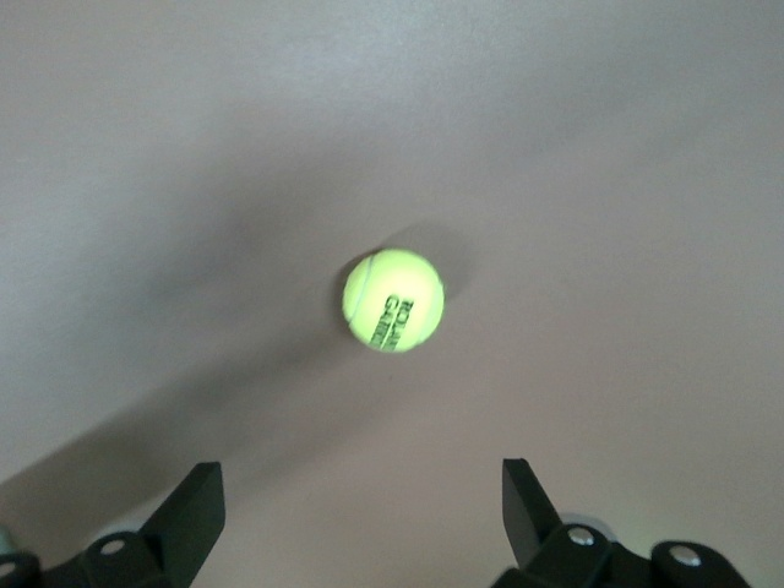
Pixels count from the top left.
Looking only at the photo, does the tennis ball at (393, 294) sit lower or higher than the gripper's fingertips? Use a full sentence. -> In the photo, the tennis ball at (393, 294) appears higher than the gripper's fingertips.
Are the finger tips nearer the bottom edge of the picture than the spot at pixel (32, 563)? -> No.
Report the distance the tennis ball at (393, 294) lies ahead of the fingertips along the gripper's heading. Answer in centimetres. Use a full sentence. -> For the fingertips to be even with the tennis ball at (393, 294), the arm must advance 14 cm.
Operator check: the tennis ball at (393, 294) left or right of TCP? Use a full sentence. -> Relative to the gripper, the tennis ball at (393, 294) is on the right.
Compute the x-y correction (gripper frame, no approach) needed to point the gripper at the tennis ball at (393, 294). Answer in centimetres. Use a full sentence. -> To line the gripper up with the tennis ball at (393, 294) in its own frame, it should move 1 cm to the right and 4 cm up.
